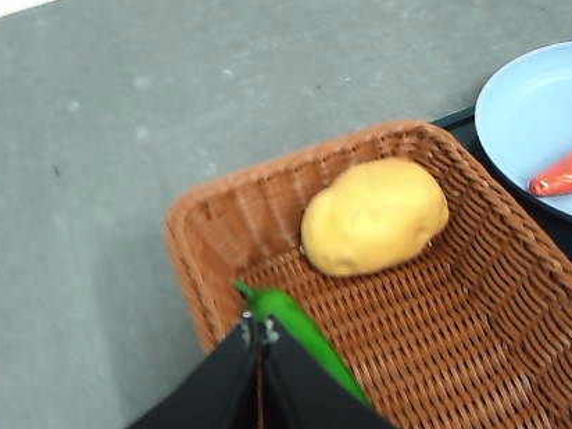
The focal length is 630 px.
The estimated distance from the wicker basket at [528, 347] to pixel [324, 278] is 13 cm.
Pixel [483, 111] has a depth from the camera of 49 cm.
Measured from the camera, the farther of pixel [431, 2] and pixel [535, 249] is pixel [431, 2].
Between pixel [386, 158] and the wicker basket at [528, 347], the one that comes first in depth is the wicker basket at [528, 347].
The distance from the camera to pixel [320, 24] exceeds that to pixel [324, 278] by 21 cm.
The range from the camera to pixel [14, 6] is 68 cm.
